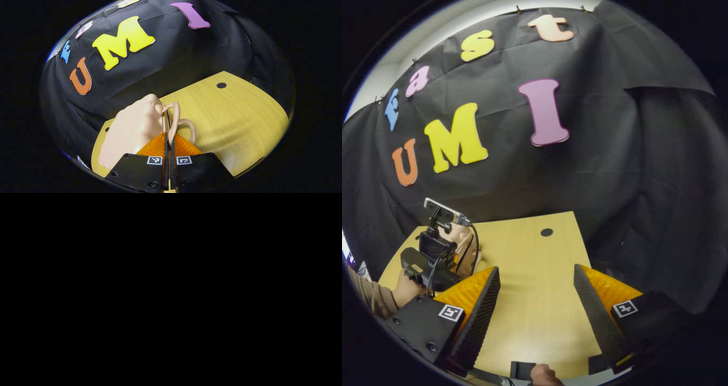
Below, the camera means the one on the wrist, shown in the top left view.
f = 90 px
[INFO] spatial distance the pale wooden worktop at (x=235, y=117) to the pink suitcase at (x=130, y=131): 320 millimeters
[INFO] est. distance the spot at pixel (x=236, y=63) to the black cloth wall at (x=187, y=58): 359 millimeters
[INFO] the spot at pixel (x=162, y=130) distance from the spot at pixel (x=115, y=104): 512 millimeters
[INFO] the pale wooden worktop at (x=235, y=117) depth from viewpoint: 230 millimeters
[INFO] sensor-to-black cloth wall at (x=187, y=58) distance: 401 millimeters
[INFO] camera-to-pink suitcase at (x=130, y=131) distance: 139 millimeters
